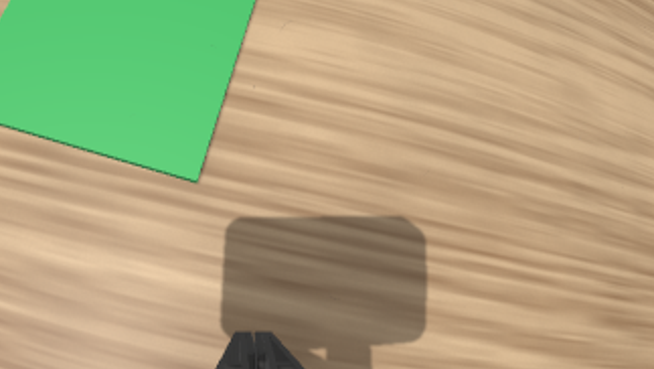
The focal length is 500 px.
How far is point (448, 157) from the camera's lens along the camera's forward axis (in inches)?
7.63

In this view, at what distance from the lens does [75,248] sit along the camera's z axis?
15.0 centimetres

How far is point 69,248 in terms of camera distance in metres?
0.150

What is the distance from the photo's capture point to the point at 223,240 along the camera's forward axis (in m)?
0.164

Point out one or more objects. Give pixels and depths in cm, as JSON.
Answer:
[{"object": "tile", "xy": [118, 47], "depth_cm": 17.0}]

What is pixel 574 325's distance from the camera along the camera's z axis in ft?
0.620

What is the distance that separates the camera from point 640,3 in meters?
0.264
